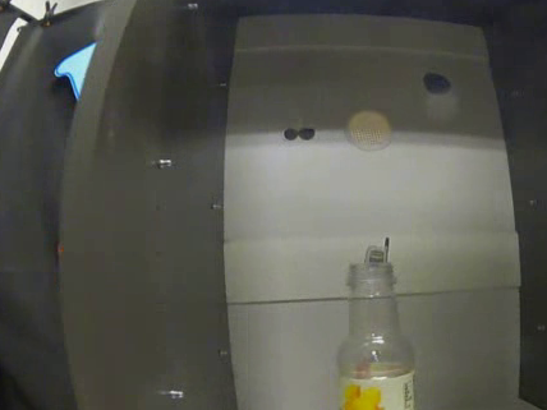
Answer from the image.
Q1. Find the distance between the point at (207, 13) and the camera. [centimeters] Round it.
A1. 39 centimeters

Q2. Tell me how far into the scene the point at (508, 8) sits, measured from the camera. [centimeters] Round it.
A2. 42 centimeters

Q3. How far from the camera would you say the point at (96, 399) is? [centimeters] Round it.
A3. 15 centimeters

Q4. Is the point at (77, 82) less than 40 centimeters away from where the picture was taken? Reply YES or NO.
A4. NO

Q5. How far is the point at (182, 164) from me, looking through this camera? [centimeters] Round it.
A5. 32 centimeters

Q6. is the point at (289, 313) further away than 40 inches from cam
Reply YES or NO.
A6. NO

